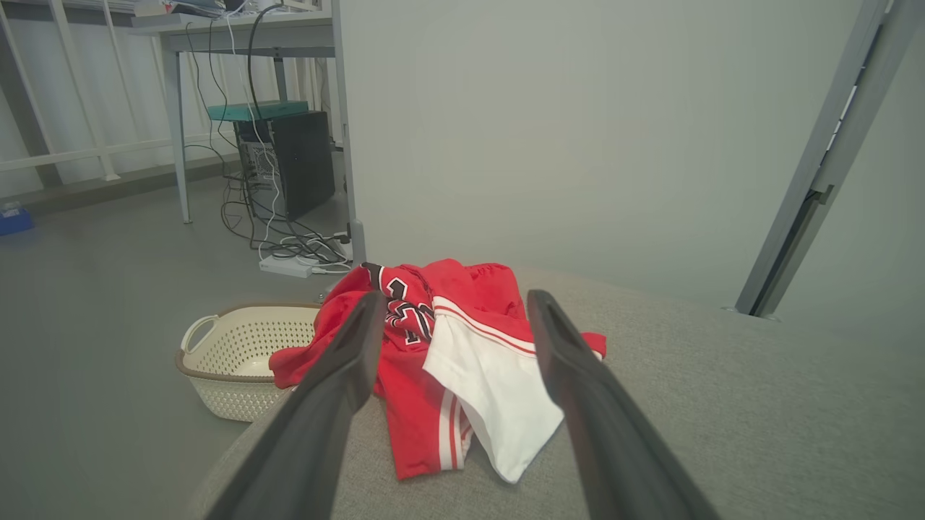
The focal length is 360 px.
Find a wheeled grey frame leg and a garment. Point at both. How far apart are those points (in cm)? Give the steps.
Wheeled grey frame leg: pixel (171, 56), depth ≈ 129.2 cm
Garment: pixel (460, 388), depth ≈ 25.0 cm
Gap across the image ≈ 144.2 cm
Depth gap = 129.2 − 25.0 = 104.2 cm
Distance = √(gap across the image² + depth gap²) = √(144.2² + 104.2²) = 177.9 cm
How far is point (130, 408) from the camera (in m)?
0.761
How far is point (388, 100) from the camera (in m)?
0.873
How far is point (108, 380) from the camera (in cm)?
82.9
